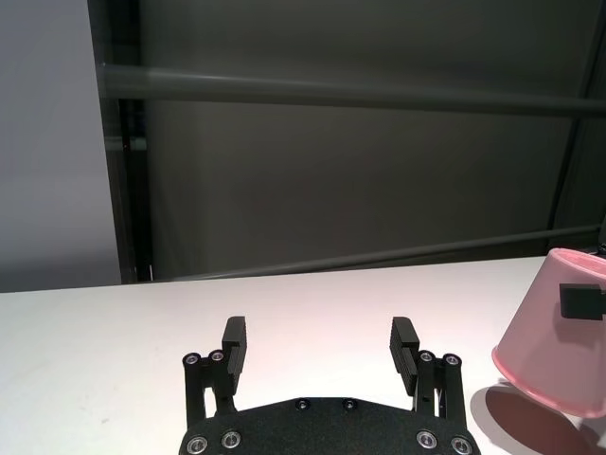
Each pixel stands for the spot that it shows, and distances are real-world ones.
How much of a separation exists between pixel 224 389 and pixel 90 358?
0.720 feet

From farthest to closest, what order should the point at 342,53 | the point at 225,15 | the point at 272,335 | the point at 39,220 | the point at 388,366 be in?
the point at 342,53 → the point at 225,15 → the point at 39,220 → the point at 272,335 → the point at 388,366

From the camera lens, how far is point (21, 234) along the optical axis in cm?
42.2

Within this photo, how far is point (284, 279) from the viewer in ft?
1.468

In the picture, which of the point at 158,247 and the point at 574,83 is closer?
the point at 158,247

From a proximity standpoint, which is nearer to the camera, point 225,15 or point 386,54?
point 225,15

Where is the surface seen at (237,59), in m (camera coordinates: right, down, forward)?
(-0.132, -0.352, 0.776)

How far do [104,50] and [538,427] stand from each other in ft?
2.240

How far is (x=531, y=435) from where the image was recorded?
0.809 ft

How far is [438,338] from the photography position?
0.347 m

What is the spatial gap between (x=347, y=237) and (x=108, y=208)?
2.205 ft

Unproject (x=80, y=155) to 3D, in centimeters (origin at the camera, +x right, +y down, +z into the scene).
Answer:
(-24.8, -8.0, 41.6)

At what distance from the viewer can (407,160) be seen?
999mm

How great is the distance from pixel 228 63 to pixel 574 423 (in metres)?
0.783

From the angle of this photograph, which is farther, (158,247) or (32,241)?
(158,247)

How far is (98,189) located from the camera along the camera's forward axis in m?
0.432

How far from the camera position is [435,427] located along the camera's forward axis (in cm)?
9.8

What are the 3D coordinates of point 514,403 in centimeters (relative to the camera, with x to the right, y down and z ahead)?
(15.9, 13.1, 27.3)

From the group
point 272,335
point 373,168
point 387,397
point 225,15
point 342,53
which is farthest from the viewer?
point 373,168

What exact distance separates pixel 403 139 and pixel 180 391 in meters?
0.866

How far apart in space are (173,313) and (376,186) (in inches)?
28.77

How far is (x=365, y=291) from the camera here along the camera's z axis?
1.407 ft

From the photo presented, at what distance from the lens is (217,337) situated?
1.091ft
